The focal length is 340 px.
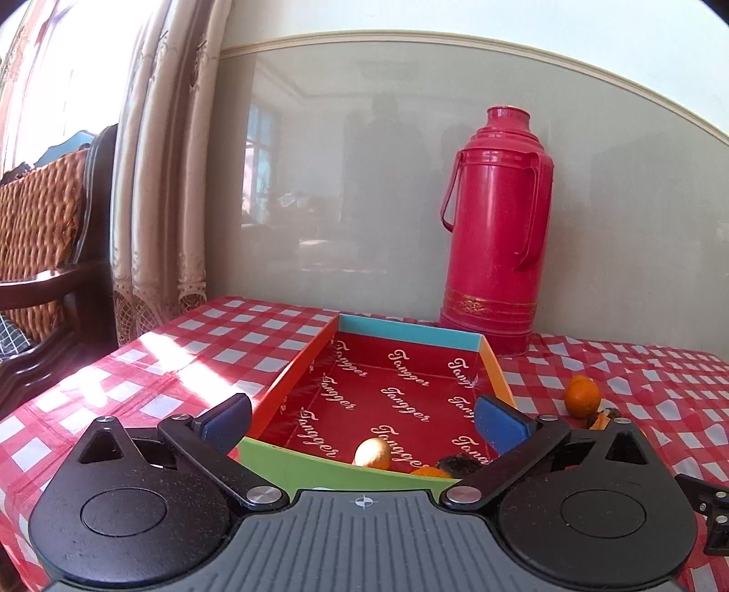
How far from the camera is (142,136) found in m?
0.458

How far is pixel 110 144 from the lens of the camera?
0.522m

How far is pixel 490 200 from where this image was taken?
41.3 cm

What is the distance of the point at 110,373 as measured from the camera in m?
0.296

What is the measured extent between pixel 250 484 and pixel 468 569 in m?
0.047

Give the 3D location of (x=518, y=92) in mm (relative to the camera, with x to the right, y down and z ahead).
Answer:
(285, -412, 483)

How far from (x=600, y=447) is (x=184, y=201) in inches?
26.94

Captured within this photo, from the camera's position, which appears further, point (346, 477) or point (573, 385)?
point (573, 385)

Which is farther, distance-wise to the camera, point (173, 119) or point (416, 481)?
point (173, 119)

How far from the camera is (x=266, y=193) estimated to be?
2.021 feet

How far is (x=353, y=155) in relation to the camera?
1.874ft

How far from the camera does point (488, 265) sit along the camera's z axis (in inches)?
17.22

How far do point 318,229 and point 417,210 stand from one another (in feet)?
0.606

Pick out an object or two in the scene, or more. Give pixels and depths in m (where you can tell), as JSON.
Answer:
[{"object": "colourful cardboard box", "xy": [318, 466], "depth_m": 0.156}, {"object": "orange fruit", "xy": [431, 472]}, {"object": "dark fruit", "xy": [460, 464], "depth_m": 0.206}, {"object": "wicker chair", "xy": [41, 237]}, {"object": "brown kiwi", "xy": [372, 453]}]

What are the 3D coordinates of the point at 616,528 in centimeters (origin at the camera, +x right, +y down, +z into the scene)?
(4.7, 4.0, 4.0)

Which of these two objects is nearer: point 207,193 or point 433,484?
point 433,484

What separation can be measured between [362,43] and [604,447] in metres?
0.715

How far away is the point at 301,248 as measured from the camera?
63.2 centimetres
